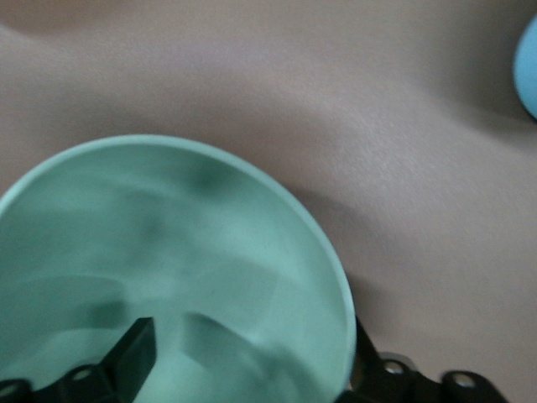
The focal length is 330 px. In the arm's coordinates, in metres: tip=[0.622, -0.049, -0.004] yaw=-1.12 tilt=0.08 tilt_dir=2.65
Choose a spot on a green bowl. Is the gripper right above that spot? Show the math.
Green bowl: pixel (127, 228)
Where the gripper would land: (249, 321)
Offset right in the image ≈ -0.052 m
Offset up in the image ≈ 0.051 m
Image right, in the arm's axes = (cos(yaw), sin(yaw)) = (cos(-1.12), sin(-1.12)) = (0.436, -0.900)
Image up, in the arm's axes = (-sin(yaw), cos(yaw)) = (0.900, 0.436)
Move = offset right × image right + offset up × image up = -0.052 × (0.436, -0.900) + 0.051 × (0.900, 0.436) = (0.023, 0.069) m
Goal = tip + move = (0.622, -0.049) + (0.023, 0.069) = (0.645, 0.020) m
Distance to move = √(0.023² + 0.069²) = 0.073 m
Lined up (within 0.02 m)? 0.073 ≥ 0.02, so no
